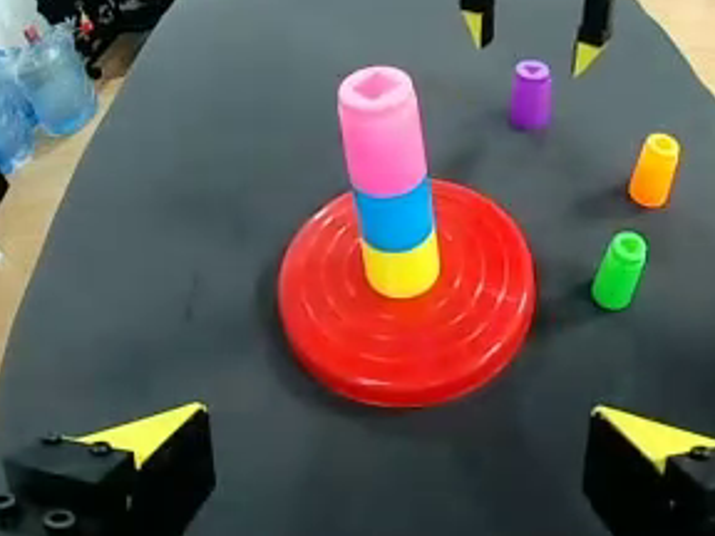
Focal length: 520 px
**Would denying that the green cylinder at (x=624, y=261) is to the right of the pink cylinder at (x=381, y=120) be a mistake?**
yes

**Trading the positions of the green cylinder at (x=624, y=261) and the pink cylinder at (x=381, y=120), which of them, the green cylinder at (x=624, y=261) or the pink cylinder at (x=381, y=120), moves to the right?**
the pink cylinder

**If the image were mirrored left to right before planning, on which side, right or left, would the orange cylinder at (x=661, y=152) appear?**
left

